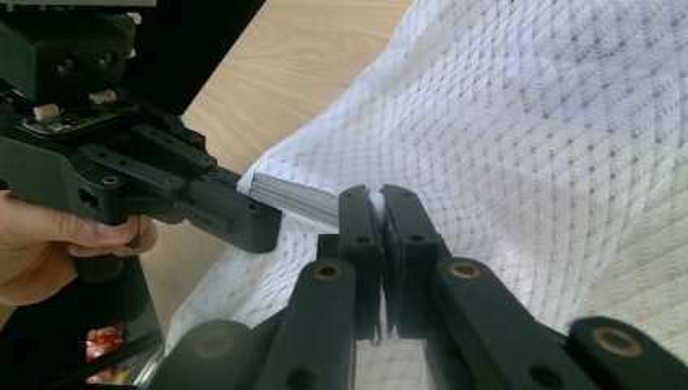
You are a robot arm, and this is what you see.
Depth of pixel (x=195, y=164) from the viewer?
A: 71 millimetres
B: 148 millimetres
B

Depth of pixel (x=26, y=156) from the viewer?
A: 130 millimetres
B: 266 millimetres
A

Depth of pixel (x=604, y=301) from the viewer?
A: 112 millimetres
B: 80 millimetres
A

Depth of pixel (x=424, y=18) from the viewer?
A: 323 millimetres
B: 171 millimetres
B

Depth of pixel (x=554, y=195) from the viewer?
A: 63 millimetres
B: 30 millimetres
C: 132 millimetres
C

